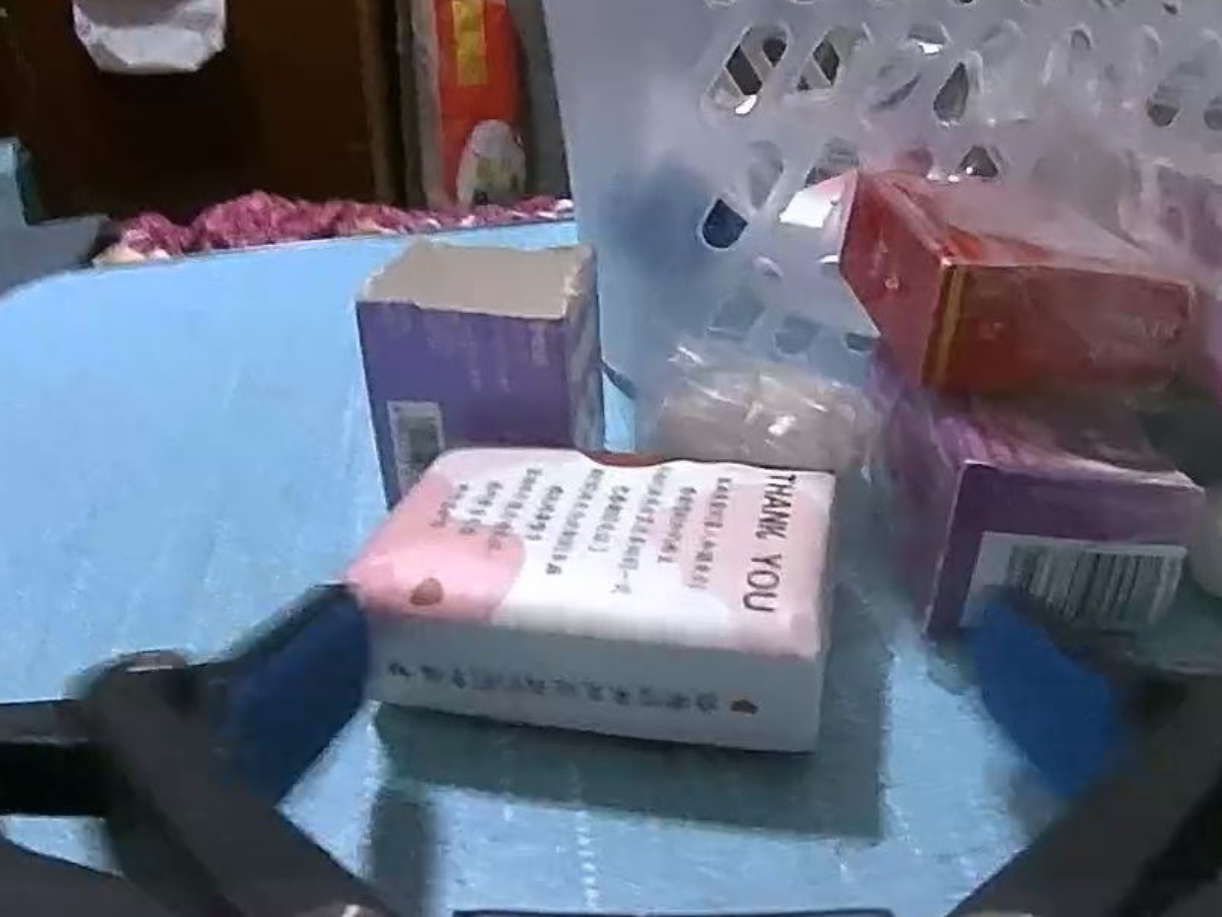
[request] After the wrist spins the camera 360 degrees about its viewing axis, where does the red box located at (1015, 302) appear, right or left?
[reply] right
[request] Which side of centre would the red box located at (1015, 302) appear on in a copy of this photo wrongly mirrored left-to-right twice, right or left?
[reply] right
